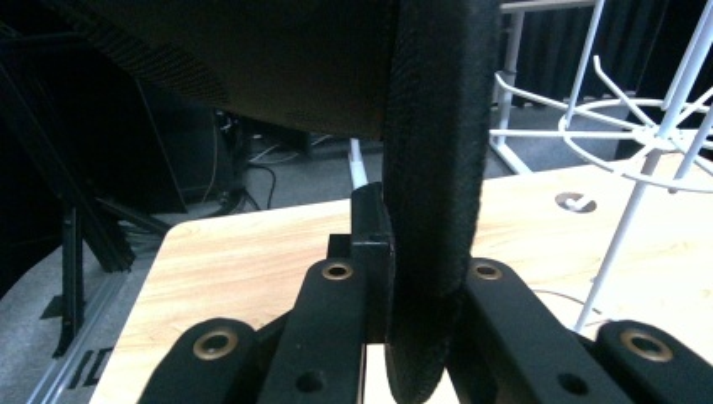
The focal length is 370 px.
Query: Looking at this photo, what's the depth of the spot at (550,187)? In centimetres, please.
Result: 51.7 cm.
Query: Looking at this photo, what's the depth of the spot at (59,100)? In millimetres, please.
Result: 1042 mm.
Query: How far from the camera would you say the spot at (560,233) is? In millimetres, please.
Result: 436 mm.
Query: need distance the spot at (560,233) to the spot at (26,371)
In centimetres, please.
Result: 127.7 cm.
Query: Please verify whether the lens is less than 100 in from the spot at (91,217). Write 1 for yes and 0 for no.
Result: 1
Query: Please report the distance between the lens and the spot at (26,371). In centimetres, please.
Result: 94.2 cm.
